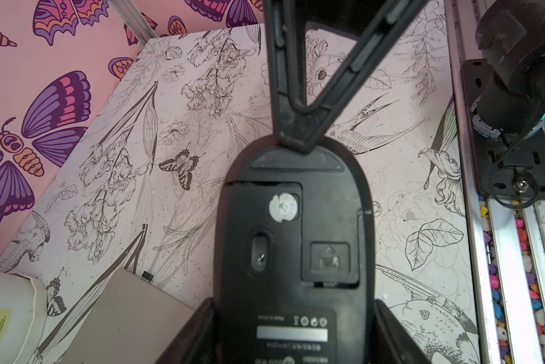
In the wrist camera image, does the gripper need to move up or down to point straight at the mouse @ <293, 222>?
up
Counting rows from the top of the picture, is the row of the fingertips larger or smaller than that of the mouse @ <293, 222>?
larger
